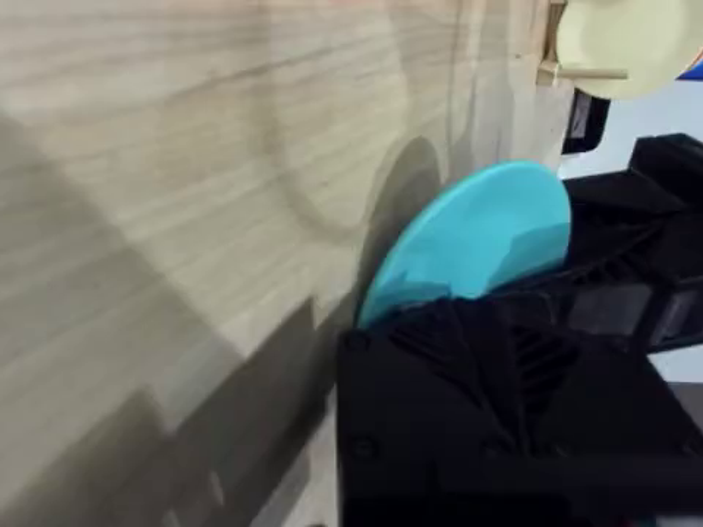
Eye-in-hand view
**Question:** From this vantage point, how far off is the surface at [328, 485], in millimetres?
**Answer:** That's 192 mm.

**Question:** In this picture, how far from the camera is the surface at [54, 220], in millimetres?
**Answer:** 67 mm or so.

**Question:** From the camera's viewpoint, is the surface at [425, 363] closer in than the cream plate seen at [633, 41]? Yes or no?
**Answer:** Yes

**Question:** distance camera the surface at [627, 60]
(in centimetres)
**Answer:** Estimated at 47.0 cm.

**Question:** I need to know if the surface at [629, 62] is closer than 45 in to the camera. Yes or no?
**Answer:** Yes

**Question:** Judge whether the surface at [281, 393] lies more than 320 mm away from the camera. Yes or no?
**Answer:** No

